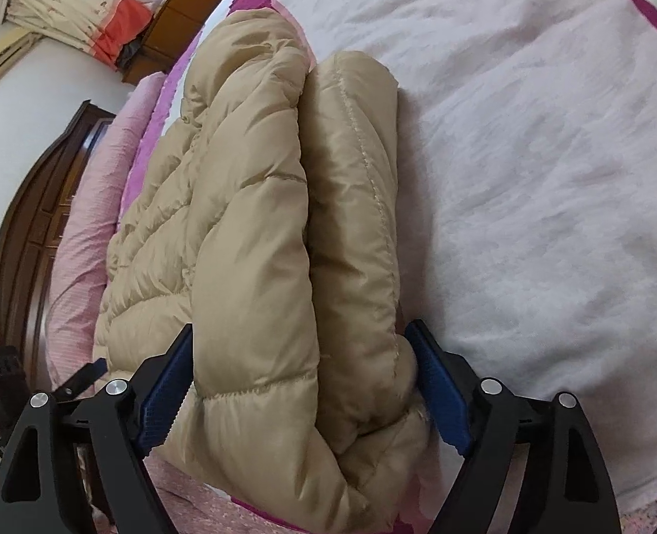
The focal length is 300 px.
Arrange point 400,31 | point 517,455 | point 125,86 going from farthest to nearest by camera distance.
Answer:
point 125,86 > point 400,31 > point 517,455

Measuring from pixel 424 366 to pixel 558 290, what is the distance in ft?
0.178

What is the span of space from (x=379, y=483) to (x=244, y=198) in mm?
107

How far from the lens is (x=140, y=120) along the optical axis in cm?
110.8

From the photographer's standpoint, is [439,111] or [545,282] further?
[439,111]

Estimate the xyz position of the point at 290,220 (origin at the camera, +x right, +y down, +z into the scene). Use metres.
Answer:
(-0.011, -0.014, 0.089)

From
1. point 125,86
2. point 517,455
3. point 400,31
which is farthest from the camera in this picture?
point 125,86

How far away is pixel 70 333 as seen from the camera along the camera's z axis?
2.155 ft

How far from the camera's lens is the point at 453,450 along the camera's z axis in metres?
0.092

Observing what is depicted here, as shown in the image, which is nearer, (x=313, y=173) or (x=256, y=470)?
(x=256, y=470)

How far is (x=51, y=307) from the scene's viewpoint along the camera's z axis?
0.680 meters

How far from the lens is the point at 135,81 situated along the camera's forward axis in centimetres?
173.5

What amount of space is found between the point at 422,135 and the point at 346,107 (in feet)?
0.164

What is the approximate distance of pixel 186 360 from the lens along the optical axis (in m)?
0.093

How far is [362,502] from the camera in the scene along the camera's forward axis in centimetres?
7.8

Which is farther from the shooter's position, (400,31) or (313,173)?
(400,31)

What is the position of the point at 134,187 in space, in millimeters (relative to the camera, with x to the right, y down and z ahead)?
(-627, -253, 805)

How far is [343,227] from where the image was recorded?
0.320 ft

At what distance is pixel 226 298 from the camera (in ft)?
0.282

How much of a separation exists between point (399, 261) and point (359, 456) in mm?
82

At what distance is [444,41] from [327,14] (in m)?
0.168

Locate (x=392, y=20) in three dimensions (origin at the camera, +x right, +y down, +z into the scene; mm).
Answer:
(51, -176, 160)

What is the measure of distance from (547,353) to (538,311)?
0.048ft
